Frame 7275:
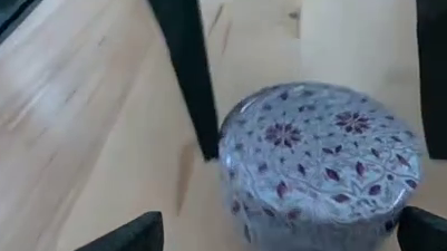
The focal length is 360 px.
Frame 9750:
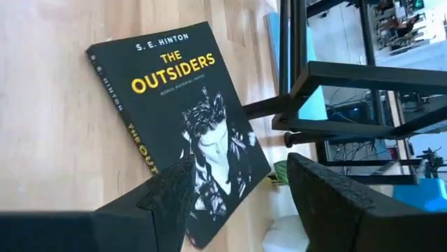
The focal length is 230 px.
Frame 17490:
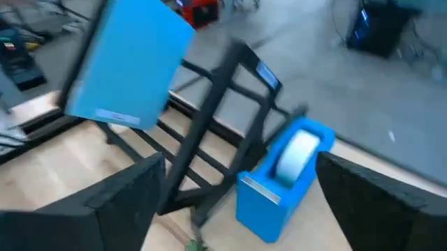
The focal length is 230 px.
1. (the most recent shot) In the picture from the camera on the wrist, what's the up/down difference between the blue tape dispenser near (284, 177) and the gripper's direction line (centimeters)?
The blue tape dispenser near (284, 177) is 6.1 cm down.
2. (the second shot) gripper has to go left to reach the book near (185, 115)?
Yep
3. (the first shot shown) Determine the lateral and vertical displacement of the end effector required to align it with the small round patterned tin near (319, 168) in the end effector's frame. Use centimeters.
0.8 cm to the right and 2.0 cm up.
